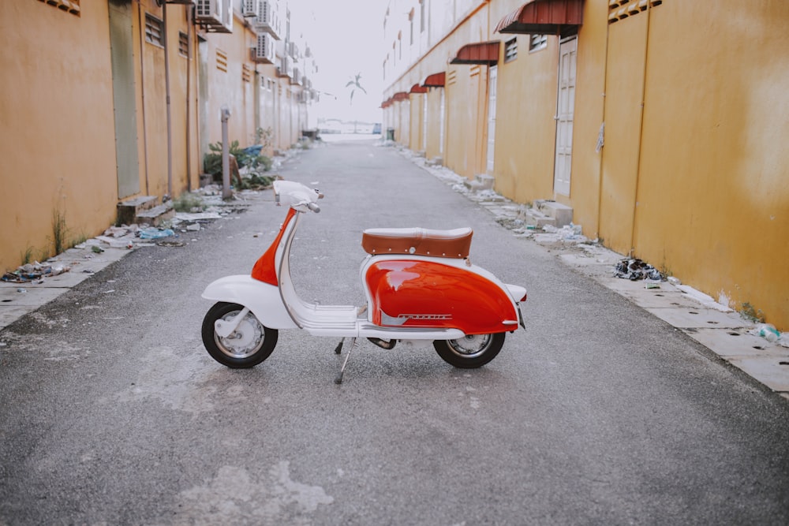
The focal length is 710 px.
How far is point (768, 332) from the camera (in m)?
5.043
